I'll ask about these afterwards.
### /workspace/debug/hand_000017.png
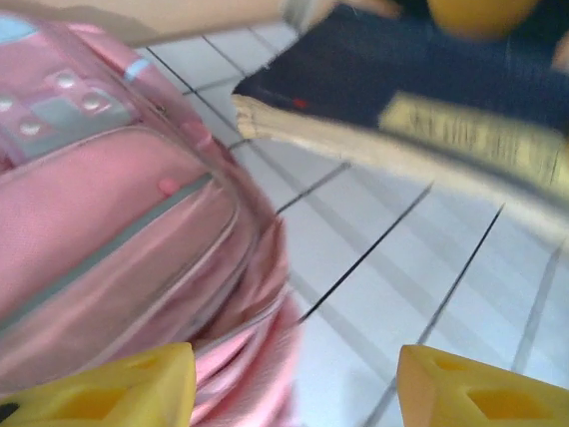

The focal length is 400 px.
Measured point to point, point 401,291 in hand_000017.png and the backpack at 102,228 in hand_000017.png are 12 inches apart.
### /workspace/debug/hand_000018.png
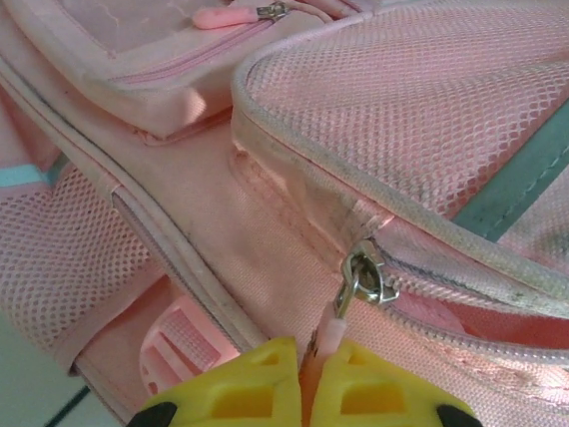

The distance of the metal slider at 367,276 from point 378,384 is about 1 inch.
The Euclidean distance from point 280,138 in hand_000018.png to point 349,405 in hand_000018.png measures 3 inches.
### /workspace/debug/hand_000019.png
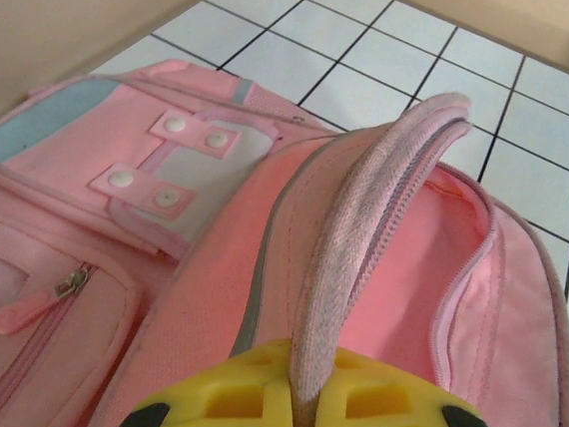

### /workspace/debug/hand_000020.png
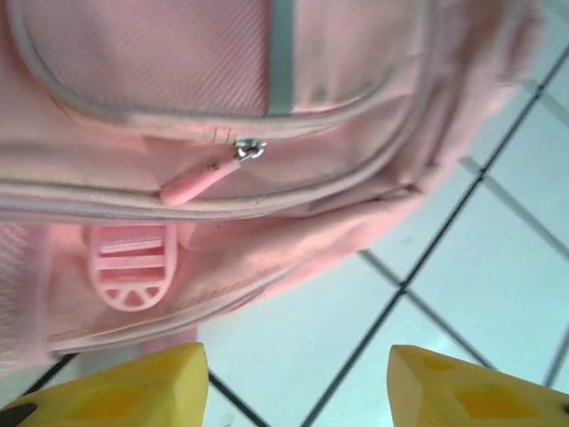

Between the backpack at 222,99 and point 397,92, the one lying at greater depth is point 397,92.
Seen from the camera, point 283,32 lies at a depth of 6 inches.
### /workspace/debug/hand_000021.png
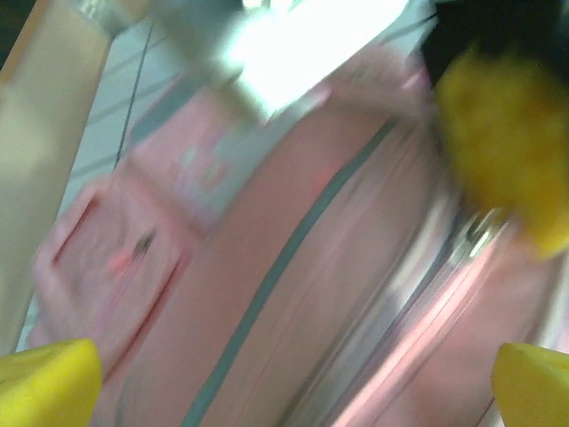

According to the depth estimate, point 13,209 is 20 inches from the camera.
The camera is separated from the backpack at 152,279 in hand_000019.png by 10 inches.
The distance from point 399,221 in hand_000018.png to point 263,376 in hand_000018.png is 2 inches.
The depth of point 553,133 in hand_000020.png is 11 inches.
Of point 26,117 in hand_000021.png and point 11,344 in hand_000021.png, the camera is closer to point 11,344 in hand_000021.png.
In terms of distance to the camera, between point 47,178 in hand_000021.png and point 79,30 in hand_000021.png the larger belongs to point 79,30 in hand_000021.png.
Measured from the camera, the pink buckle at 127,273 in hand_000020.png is 6 inches away.
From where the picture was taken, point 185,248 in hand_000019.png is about 10 inches away.
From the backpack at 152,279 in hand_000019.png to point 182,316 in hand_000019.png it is 2 inches.
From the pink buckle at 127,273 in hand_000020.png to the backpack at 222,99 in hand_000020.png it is 3 inches.
